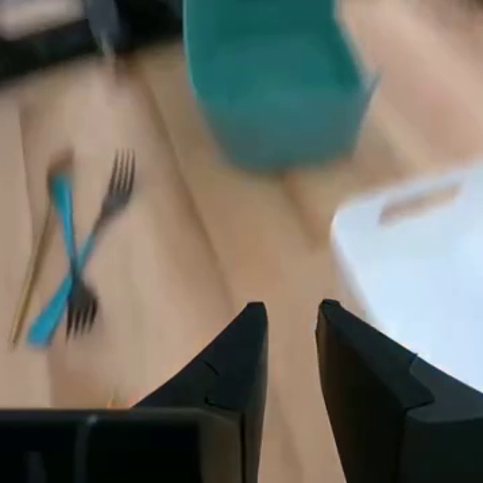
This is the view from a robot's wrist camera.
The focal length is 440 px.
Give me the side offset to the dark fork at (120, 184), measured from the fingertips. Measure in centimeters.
Left 12.9cm.
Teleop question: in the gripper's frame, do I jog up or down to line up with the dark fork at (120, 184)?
Down.
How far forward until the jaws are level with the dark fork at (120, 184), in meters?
About 0.288m.
